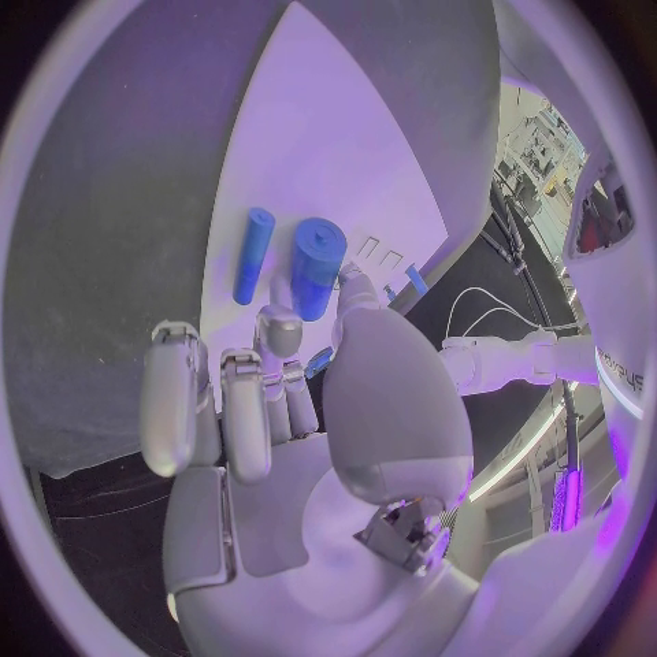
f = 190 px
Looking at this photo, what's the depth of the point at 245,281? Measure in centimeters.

9.9 cm.

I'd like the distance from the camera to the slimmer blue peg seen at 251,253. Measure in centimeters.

8.8 cm.

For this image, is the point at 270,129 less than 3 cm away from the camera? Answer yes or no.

No.

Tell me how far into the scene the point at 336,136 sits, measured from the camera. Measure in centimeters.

7.6 cm.

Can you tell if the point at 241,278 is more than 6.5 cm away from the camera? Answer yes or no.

Yes.

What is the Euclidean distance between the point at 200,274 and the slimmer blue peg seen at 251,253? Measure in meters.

0.039 m.

